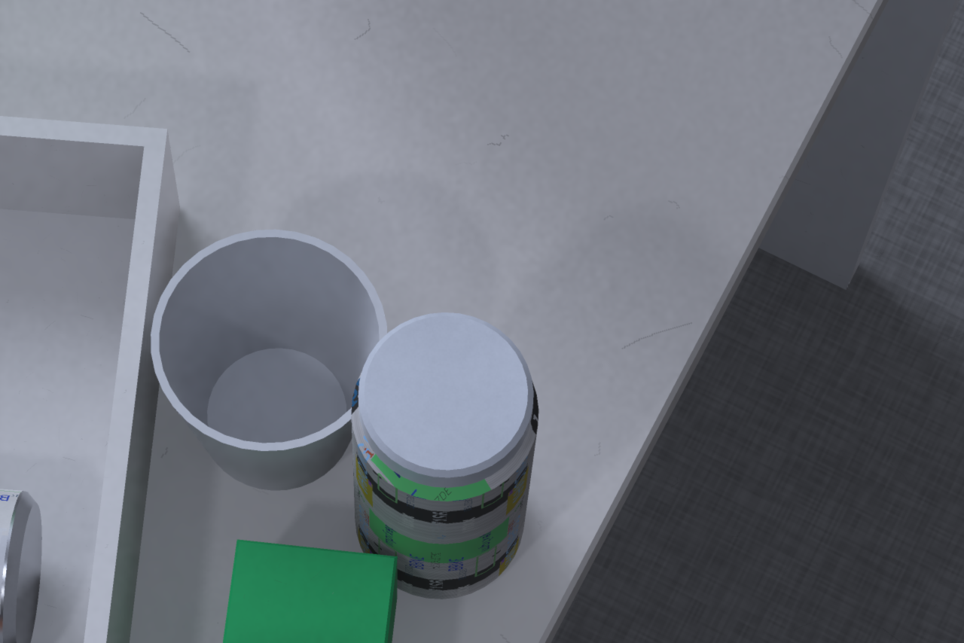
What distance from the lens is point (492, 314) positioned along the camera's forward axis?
1213mm

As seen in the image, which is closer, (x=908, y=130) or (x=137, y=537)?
(x=137, y=537)

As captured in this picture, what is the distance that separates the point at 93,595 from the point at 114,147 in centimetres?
17.4

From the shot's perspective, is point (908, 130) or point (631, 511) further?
point (631, 511)

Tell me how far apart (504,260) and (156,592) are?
0.623ft

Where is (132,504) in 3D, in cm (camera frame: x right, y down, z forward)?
(-12.8, 6.7, 113.4)

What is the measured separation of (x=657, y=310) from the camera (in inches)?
47.85

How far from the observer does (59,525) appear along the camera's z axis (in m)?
1.174

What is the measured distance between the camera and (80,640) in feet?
3.801

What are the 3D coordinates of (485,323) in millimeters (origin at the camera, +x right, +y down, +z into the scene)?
(1, 1, 1054)

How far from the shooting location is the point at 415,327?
3.451 feet

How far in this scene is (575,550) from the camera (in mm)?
1180

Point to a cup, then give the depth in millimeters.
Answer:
(267,353), 1200 millimeters

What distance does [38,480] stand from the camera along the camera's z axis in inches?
46.47

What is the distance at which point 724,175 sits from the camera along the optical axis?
123.7cm

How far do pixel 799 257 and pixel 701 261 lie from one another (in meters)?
0.750

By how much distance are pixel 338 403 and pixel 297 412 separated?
16 millimetres
